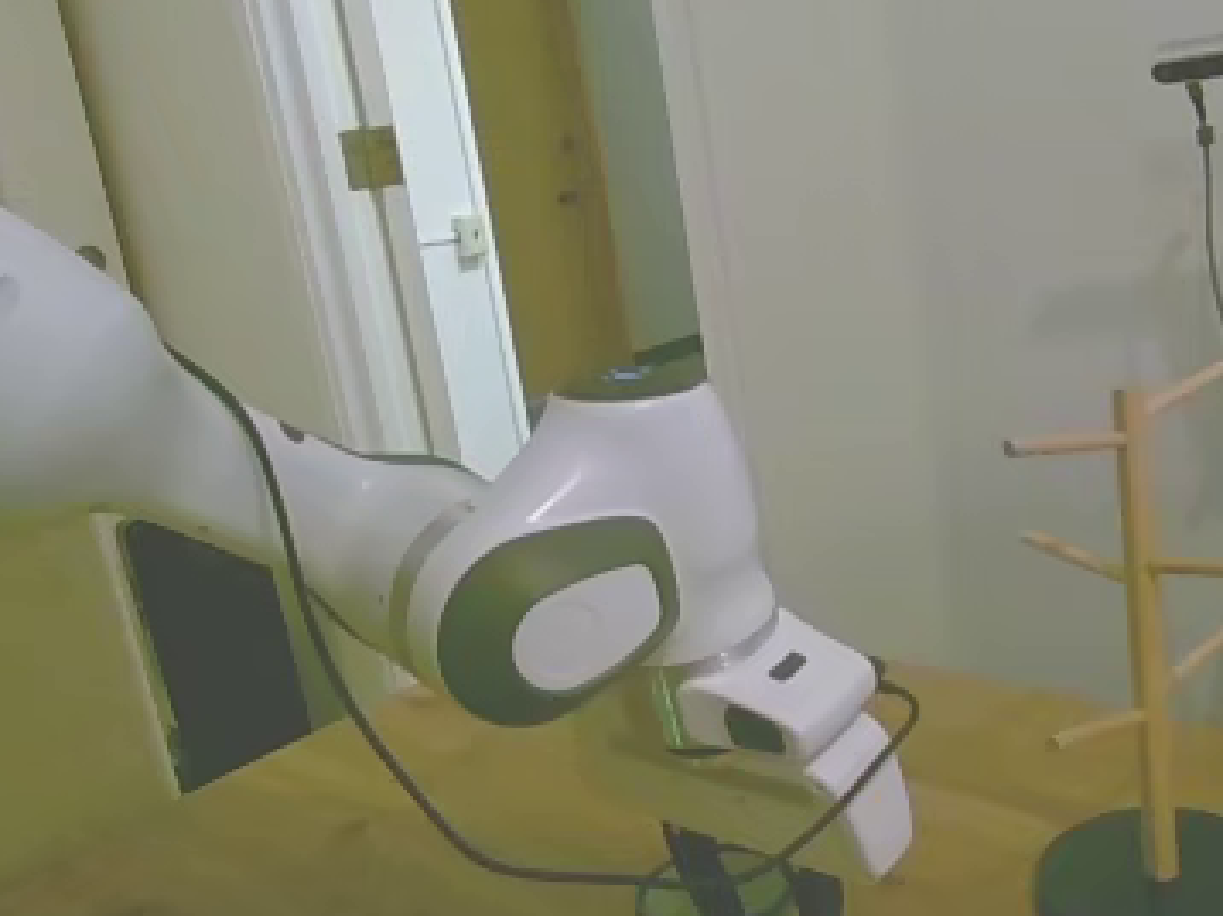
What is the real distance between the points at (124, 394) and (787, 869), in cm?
39.9
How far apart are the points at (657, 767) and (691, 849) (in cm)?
5.9
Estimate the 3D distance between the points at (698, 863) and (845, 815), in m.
0.147
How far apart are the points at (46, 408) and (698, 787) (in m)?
0.375
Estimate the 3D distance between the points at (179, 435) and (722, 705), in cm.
26.2
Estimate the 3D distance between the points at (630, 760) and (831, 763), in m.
0.149
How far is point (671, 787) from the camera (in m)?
0.701
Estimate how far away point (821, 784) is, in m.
0.615
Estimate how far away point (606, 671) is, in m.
0.567
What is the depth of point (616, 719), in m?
0.705
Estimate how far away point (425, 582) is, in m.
0.556
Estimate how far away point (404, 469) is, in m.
0.640
